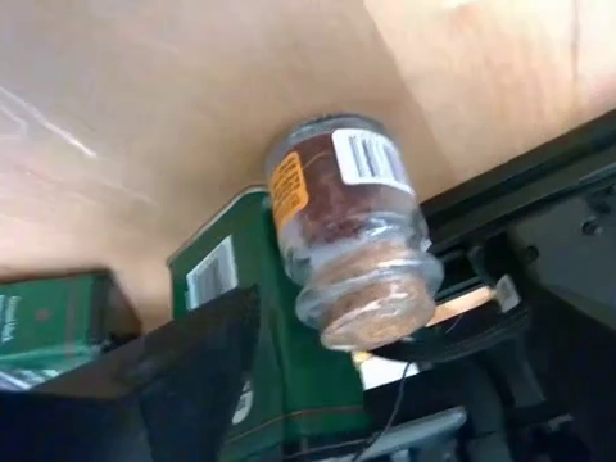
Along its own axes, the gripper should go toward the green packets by three centimetres left and two centimetres down.
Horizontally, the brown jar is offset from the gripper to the left.
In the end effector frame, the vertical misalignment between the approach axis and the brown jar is two centimetres up.
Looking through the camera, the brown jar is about ten centimetres away.
